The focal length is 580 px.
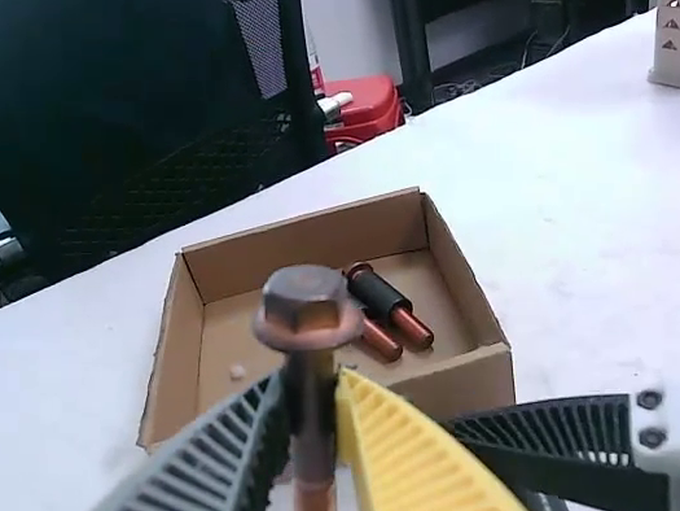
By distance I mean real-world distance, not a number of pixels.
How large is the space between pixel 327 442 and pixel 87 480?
26.7cm

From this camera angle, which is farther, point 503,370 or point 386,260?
point 386,260

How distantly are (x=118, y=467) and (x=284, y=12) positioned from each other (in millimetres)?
633

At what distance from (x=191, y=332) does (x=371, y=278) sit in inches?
5.31

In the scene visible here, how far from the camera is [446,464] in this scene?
0.095 meters

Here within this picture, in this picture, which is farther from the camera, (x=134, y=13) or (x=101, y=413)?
(x=134, y=13)

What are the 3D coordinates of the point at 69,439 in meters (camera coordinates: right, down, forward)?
(-0.171, 0.116, 0.366)

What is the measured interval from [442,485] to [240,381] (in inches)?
12.20

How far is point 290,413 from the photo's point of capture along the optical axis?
0.401 feet

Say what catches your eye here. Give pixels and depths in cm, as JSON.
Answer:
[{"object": "copper hex-head bolt", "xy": [302, 313], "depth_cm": 11.1}]

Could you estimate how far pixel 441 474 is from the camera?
0.093 metres

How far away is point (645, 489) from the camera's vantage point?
149 mm

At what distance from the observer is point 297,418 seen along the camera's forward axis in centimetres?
12.2

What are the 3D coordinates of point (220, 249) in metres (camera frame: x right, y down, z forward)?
(-0.093, -0.004, 0.452)

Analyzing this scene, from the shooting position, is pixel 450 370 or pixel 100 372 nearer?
pixel 450 370

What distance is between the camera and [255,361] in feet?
1.310

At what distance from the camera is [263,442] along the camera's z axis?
103 millimetres

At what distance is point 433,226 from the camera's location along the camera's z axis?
1.412 feet
